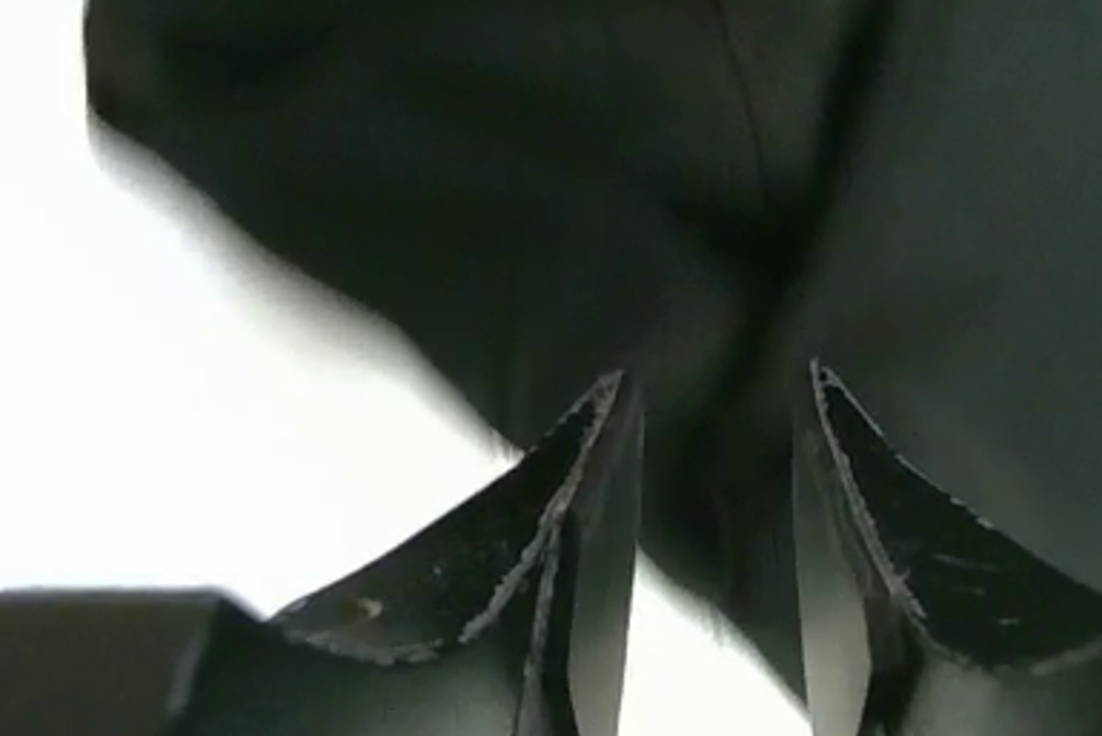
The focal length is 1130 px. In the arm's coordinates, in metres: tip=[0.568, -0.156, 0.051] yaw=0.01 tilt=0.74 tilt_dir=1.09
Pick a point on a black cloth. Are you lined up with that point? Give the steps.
Black cloth: pixel (1080, 138)
Going straight down, the gripper lands at: (630, 329)
Offset right in the picture ≈ 0.086 m
Offset up in the picture ≈ 0.025 m
Picture right, in the arm's axes = (cos(yaw), sin(yaw)) = (cos(0.01), sin(0.01)) = (1.000, 0.010)
Picture up, in the arm's axes = (-sin(yaw), cos(yaw)) = (-0.010, 1.000)
Move = offset right × picture right + offset up × picture up = 0.086 × (1.000, 0.010) + 0.025 × (-0.010, 1.000) = (0.086, 0.026) m
Goal = tip + move = (0.568, -0.156) + (0.086, 0.026) = (0.654, -0.130) m
Distance to move = √(0.086² + 0.026²) = 0.090 m
Lined up (within 0.02 m)? 0.090 ≥ 0.02, so no
